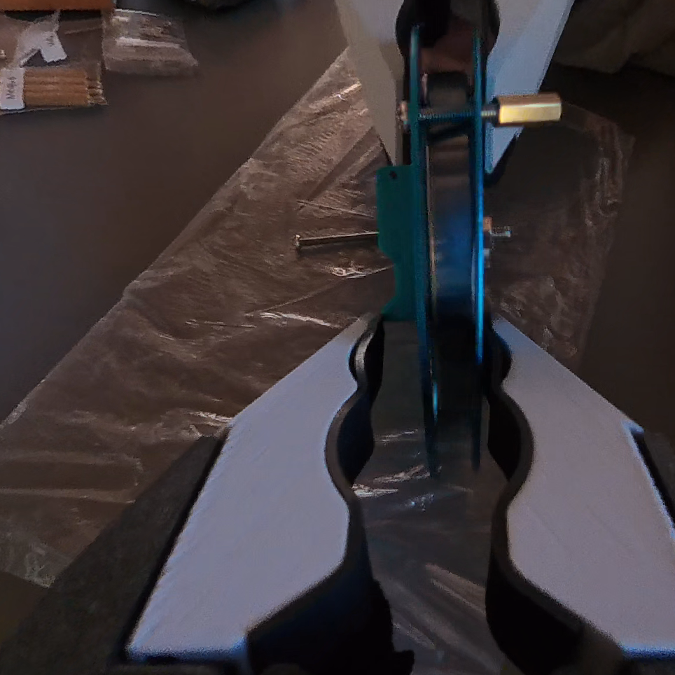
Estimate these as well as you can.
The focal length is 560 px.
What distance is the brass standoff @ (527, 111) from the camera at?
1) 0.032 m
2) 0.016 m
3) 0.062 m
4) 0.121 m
4)
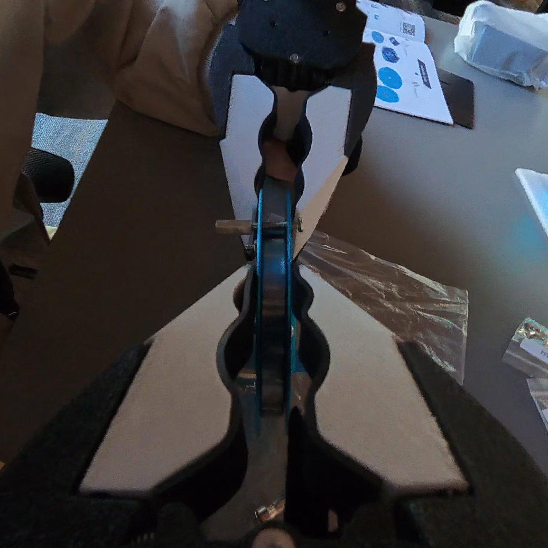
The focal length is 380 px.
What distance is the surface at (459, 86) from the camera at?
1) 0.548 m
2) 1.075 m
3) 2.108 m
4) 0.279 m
1)
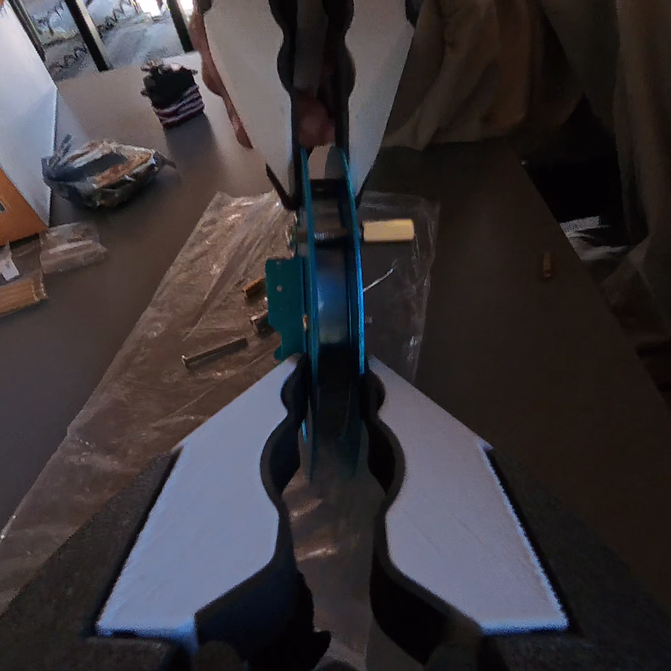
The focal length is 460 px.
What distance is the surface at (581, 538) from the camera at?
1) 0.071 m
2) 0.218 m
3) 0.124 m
1)
